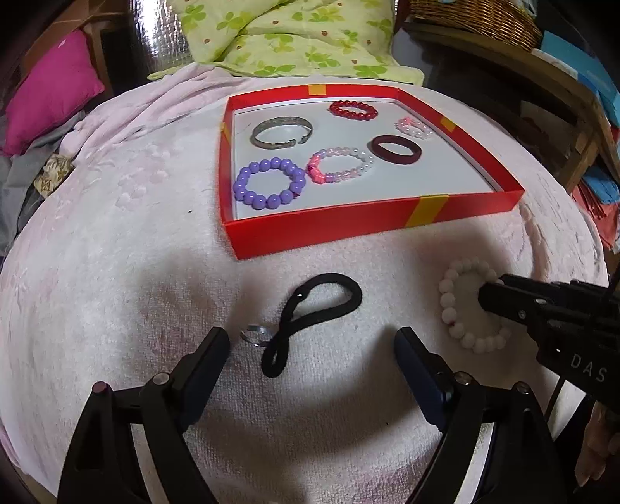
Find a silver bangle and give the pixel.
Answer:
[281, 132]

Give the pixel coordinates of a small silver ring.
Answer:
(254,334)

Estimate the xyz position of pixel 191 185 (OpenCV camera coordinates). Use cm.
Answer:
(-10.9, -7.4, 19.1)

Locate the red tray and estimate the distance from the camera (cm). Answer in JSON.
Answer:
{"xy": [349, 229], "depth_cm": 14.0}

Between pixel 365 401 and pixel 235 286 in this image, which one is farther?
pixel 235 286

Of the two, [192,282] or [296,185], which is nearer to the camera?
[192,282]

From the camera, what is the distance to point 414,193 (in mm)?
173

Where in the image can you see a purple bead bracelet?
(269, 183)

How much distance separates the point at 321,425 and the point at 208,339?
0.217 feet

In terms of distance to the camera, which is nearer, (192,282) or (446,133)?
(192,282)

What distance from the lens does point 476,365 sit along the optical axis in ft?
0.341

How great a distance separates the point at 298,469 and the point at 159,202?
0.225 m

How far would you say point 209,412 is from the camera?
9.5 cm

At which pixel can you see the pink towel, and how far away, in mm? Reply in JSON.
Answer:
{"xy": [116, 271], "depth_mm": 136}

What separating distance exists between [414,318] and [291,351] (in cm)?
6.9

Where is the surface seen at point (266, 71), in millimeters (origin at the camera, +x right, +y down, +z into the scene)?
(-114, -515, 464)

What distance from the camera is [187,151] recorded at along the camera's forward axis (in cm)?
22.8

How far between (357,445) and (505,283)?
141 millimetres

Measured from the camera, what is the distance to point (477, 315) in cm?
11.9

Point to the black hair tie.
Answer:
(310,314)

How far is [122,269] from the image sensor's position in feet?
0.451

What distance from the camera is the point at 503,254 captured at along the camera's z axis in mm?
145

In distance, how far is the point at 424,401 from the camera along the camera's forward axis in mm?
73
